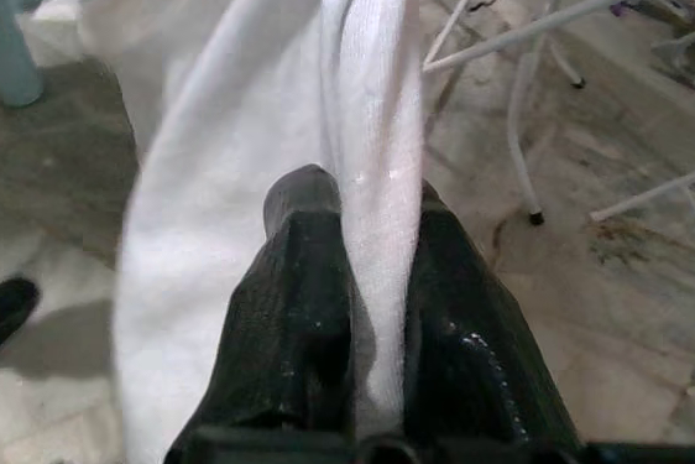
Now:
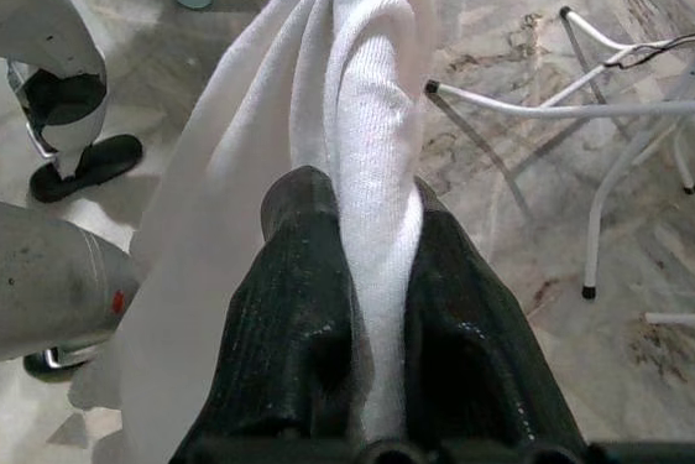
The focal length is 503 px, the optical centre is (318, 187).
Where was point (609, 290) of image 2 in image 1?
[552, 207]
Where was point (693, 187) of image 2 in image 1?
[581, 81]
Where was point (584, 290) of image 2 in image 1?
[531, 218]
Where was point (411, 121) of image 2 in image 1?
moved
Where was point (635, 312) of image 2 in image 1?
[581, 217]
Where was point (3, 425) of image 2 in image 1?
out of view
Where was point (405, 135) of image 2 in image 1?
moved
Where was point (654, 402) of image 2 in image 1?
[631, 292]
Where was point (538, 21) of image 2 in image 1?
out of view
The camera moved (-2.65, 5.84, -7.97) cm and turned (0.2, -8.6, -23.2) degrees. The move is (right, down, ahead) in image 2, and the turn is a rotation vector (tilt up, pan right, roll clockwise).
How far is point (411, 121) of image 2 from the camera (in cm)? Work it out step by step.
In image 1: it moved, so can't triangulate
Estimated depth ≈ 7.8 cm
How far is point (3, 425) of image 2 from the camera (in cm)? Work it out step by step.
In image 1: out of view, so can't triangulate
Estimated depth ≈ 76.1 cm
